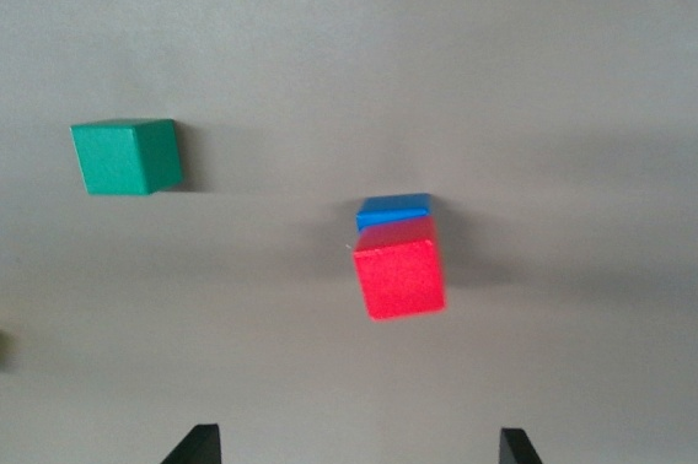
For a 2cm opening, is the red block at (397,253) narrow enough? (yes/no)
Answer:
no
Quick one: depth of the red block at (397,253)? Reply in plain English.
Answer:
In camera coordinates, the red block at (397,253) has a depth of 28cm.
